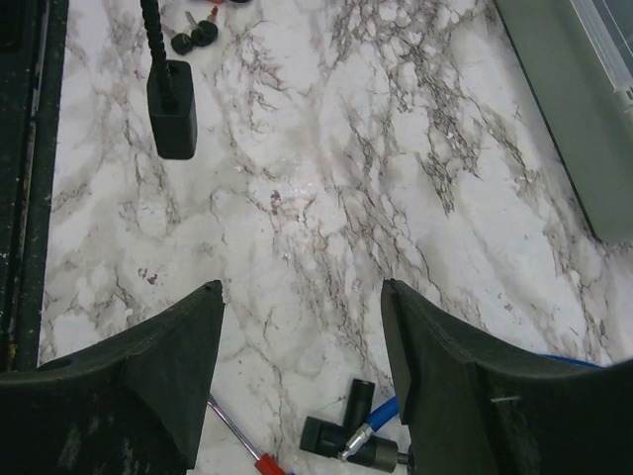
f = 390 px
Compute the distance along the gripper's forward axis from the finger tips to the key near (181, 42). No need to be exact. 0.35 m in the pointing direction.
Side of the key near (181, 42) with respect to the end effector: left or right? For the key near (181, 42), it's left.
